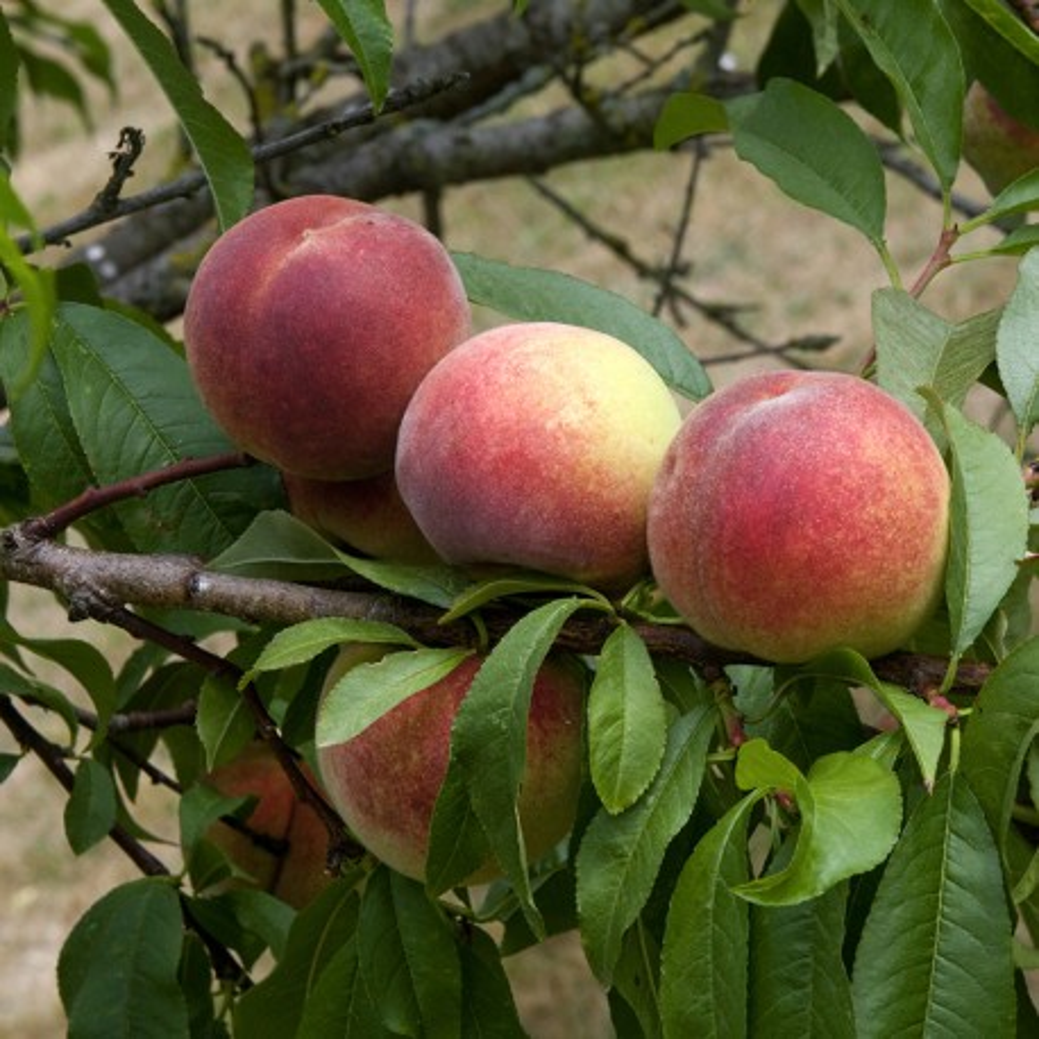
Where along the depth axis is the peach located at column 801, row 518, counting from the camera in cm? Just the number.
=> 62.0
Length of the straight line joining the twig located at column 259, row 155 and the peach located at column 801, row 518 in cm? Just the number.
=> 28.5
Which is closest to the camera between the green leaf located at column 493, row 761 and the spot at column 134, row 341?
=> green leaf located at column 493, row 761
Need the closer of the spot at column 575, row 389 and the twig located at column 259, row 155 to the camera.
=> spot at column 575, row 389
